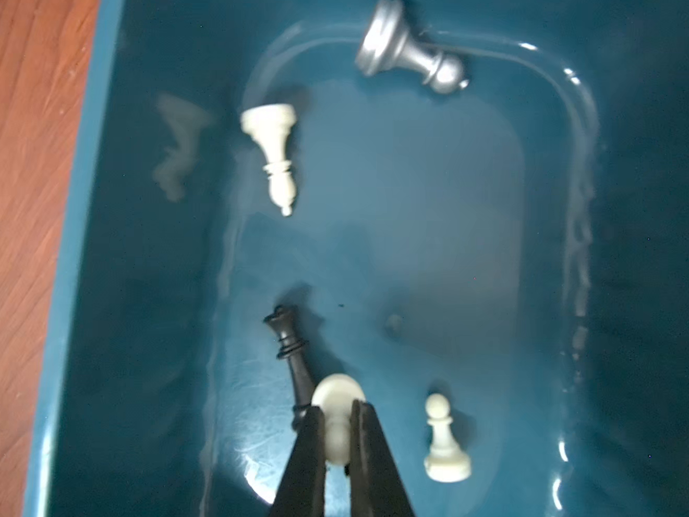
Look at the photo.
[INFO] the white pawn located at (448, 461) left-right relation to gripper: right
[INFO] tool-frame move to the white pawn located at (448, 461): 0.036 m right, 0.038 m down, 0.015 m forward
